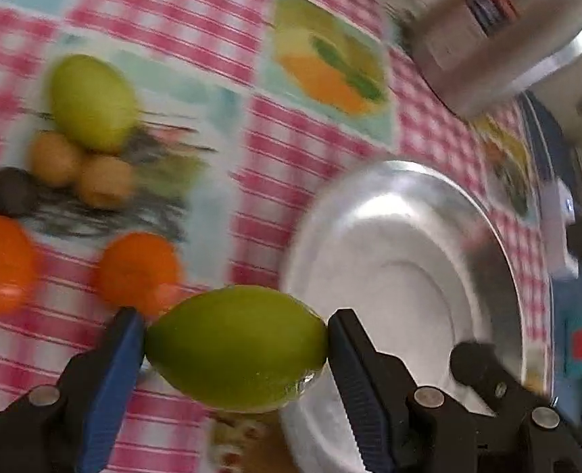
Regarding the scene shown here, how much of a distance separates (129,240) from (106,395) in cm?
9.1

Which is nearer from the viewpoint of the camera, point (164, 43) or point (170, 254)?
point (170, 254)

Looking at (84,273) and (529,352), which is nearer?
(84,273)

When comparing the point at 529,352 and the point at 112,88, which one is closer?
the point at 112,88

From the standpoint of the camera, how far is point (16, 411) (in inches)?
2.43

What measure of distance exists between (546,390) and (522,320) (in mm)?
149

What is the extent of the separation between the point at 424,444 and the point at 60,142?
0.172 metres

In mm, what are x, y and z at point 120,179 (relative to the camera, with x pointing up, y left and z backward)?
(25, 74, -169)

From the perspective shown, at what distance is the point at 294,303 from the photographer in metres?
0.117

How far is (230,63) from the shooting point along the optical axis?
240 mm

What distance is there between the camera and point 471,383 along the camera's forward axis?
0.586ft

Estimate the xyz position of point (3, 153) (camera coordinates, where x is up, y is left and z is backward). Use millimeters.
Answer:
(38, 134, -158)

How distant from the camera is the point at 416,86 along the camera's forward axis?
0.348 metres

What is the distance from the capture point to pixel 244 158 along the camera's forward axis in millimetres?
230

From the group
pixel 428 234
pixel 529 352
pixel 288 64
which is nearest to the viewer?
pixel 288 64

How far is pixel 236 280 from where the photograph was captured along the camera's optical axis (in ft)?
0.684

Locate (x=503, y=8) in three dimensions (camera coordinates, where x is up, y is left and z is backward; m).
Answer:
(0.184, -0.188, -0.279)

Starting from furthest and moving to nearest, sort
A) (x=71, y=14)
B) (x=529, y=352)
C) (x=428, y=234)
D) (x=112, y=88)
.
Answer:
(x=529, y=352)
(x=428, y=234)
(x=71, y=14)
(x=112, y=88)

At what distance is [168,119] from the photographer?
21.0 cm

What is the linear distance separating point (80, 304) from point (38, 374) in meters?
0.037

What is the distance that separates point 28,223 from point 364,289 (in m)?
0.191

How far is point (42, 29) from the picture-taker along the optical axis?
179 millimetres

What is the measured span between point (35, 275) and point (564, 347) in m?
0.521
